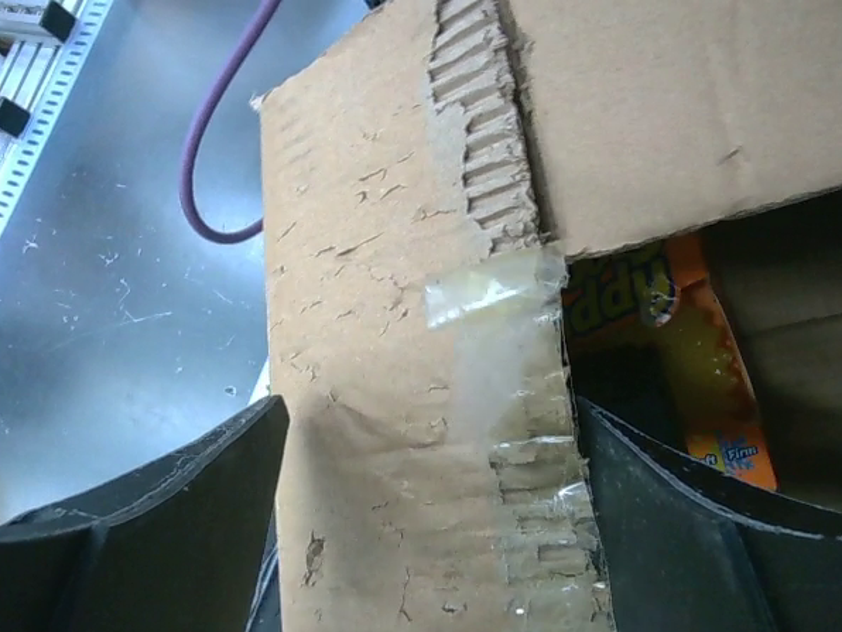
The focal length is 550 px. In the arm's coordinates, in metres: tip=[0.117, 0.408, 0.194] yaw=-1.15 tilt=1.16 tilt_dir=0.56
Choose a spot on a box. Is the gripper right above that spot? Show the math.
Box: pixel (464, 135)
Spot straight below the gripper: (421, 418)
Error right in the image: about 0.018 m
Error up in the image: about 0.071 m
Image right, in the arm's axes = (cos(yaw), sin(yaw)) = (cos(-1.15), sin(-1.15)) = (0.408, -0.913)
Image up, in the arm's axes = (-sin(yaw), cos(yaw)) = (0.913, 0.408)
Move = error right * image right + error up * image up = 0.018 * (0.408, -0.913) + 0.071 * (0.913, 0.408) = (0.072, 0.013) m
Target = tip + move = (0.117, 0.408) + (0.072, 0.013) = (0.189, 0.421) m
Distance to move = sqrt(0.072^2 + 0.013^2) = 0.073 m
Lined up (within 0.02 m)? 0.073 >= 0.02, so no
